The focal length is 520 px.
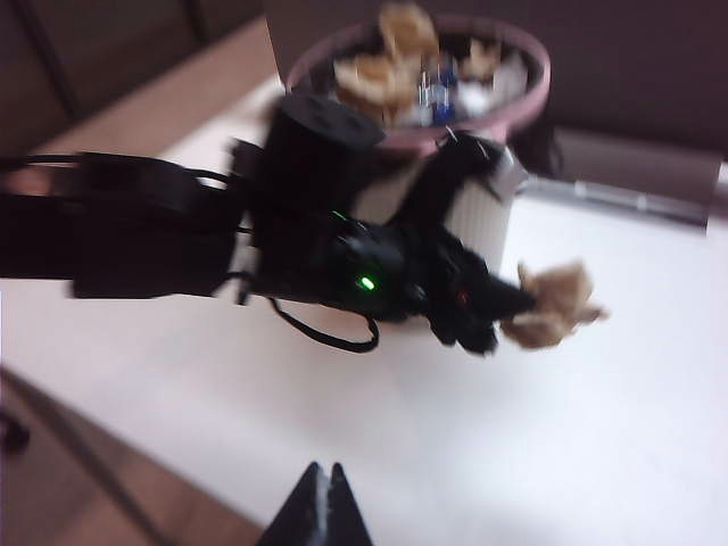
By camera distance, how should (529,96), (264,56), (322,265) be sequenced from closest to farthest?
1. (322,265)
2. (529,96)
3. (264,56)

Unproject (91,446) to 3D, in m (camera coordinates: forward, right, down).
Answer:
(0.886, -0.475, 0.299)

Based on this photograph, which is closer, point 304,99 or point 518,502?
point 304,99

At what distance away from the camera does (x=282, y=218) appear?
0.257 meters

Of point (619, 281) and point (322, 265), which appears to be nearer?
point (322, 265)

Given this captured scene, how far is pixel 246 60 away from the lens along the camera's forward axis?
11.022 feet

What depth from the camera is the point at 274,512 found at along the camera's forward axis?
47.0cm

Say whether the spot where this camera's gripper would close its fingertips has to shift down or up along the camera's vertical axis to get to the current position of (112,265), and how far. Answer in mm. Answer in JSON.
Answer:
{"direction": "up", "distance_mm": 40}

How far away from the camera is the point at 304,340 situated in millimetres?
615

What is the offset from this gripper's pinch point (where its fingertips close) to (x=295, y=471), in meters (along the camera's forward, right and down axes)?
(0.401, -0.063, 0.154)

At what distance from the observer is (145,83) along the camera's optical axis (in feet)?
10.469

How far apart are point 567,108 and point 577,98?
0.022 m

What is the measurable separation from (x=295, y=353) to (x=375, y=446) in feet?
0.502

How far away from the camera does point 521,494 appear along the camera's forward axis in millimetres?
459

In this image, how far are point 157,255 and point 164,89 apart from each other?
3312 mm

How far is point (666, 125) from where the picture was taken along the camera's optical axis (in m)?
0.739

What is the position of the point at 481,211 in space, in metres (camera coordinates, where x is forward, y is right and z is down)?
(0.495, 0.107, -0.058)

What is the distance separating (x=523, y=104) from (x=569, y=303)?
0.582ft

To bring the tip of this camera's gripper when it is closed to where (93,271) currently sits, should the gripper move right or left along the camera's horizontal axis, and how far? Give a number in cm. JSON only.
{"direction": "left", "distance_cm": 12.0}

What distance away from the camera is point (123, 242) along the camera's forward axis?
24.0 centimetres

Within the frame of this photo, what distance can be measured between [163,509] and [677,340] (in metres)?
1.228

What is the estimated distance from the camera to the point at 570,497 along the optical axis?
453 millimetres

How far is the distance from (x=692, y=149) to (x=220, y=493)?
754 mm

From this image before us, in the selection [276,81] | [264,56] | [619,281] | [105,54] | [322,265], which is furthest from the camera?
[264,56]

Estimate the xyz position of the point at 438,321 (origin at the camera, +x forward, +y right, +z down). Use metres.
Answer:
(0.302, 0.040, 0.029)

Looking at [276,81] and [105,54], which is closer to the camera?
[276,81]

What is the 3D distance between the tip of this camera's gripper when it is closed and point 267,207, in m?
0.177
